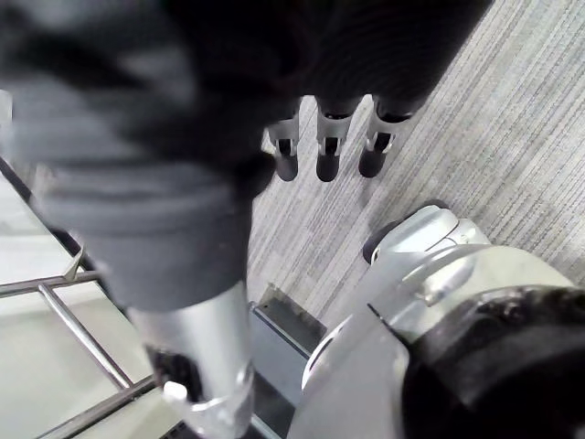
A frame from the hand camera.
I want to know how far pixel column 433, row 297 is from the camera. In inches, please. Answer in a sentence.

Looking through the camera, pixel column 433, row 297 is about 4.8 in away.

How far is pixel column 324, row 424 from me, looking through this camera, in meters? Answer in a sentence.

From where the picture was taken, pixel column 324, row 424 is about 0.109 m away.

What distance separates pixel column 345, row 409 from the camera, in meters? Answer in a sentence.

In this image, the depth of pixel column 345, row 409 is roughly 0.106 m.

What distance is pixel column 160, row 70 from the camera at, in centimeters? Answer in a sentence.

Pixel column 160, row 70 is at a depth of 4.2 cm.

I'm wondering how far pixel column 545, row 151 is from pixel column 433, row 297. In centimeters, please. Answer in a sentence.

The segment joining pixel column 433, row 297 and pixel column 545, row 151 has a length of 55.2 cm.

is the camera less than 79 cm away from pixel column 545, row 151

yep

